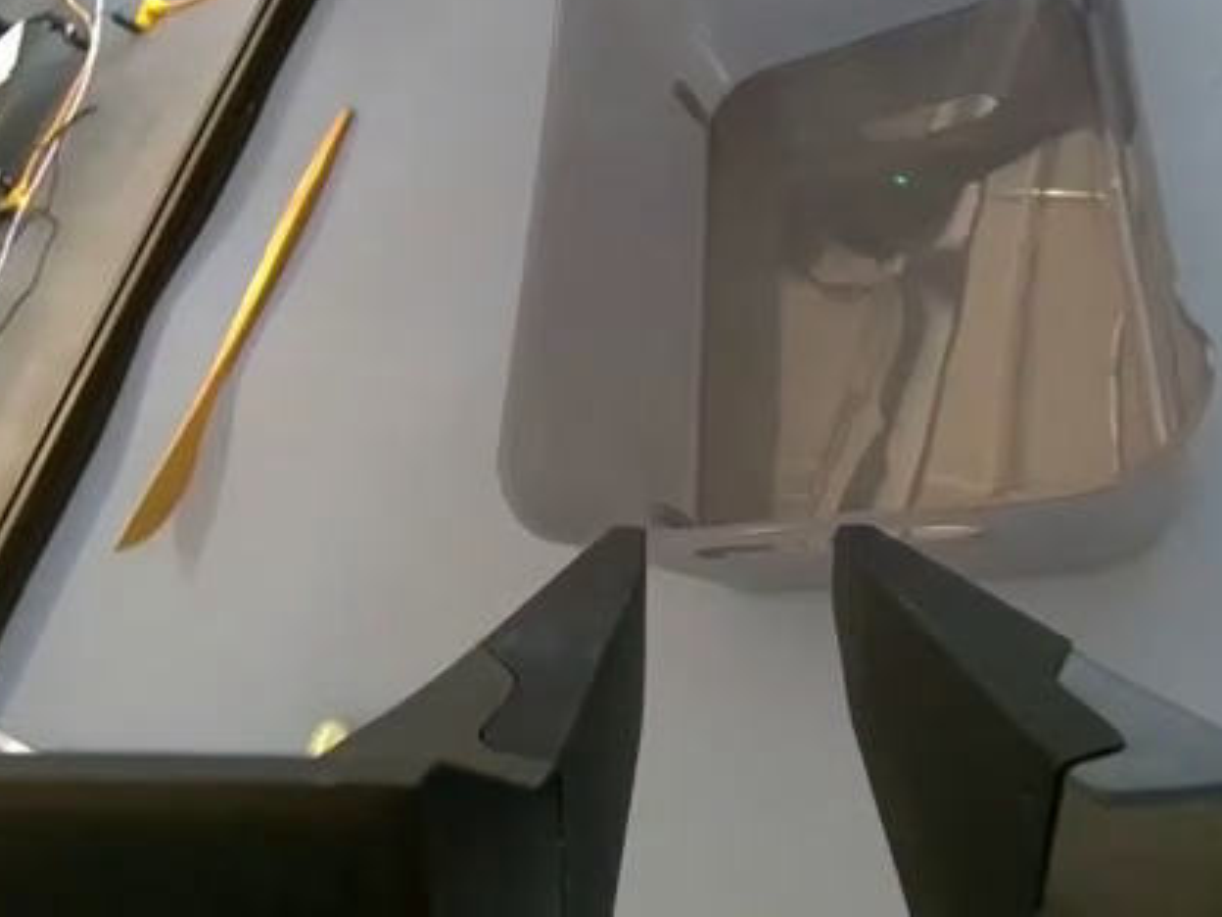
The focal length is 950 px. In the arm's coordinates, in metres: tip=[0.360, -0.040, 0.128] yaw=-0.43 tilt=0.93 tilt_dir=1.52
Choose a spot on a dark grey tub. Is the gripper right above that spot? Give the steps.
Dark grey tub: pixel (879, 301)
Spot straight below the gripper: (967, 734)
Error right in the image ≈ -0.006 m
Error up in the image ≈ 0.121 m
Image right, in the arm's axes = (cos(yaw), sin(yaw)) = (cos(-0.43), sin(-0.43)) = (0.909, -0.417)
Image up, in the arm's axes = (-sin(yaw), cos(yaw)) = (0.417, 0.909)
Move = error right × image right + error up × image up = -0.006 × (0.909, -0.417) + 0.121 × (0.417, 0.909) = (0.045, 0.112) m
Target = tip + move = (0.360, -0.040) + (0.045, 0.112) = (0.405, 0.072) m
Length of the move = √(0.045² + 0.112²) = 0.121 m
Lined up (within 0.02 m)? 0.121 ≥ 0.02, so no
